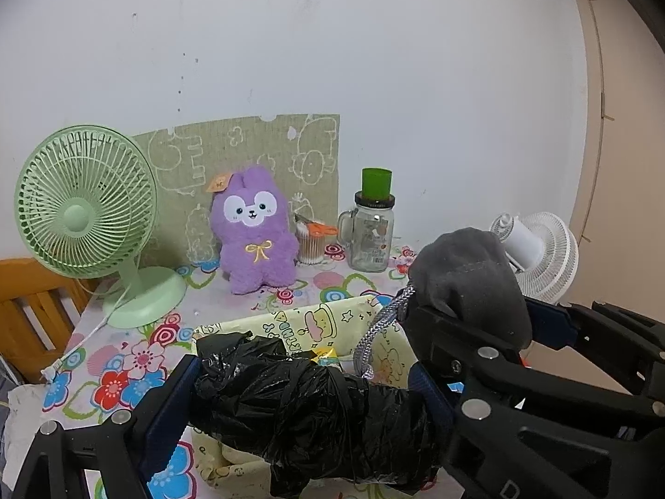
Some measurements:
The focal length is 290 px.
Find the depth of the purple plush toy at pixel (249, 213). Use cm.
45.6 centimetres.
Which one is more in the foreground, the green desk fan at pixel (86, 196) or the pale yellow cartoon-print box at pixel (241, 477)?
The pale yellow cartoon-print box.
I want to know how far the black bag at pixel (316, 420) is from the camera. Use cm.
9.3 centimetres.
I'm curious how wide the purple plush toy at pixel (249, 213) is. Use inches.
4.7 inches.
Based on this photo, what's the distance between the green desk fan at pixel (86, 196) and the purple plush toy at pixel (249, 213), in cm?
26.2 centimetres.
